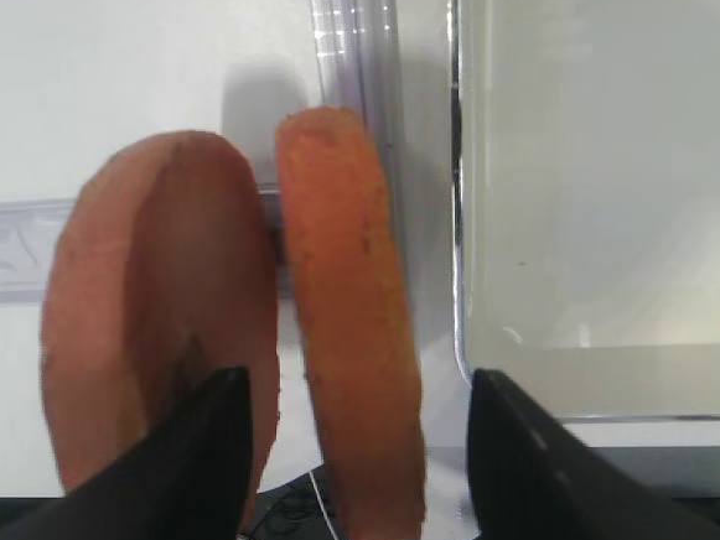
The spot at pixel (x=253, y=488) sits 14.5 centimeters from the camera.
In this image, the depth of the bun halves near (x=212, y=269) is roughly 13.1 centimeters.
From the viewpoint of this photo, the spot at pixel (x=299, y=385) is 21.8 centimeters away.
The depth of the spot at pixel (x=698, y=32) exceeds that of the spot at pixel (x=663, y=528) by 8.5 centimeters.
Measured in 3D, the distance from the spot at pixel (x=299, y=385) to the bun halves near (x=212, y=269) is 9.7 centimeters.
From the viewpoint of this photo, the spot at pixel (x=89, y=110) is 17.4 centimeters away.
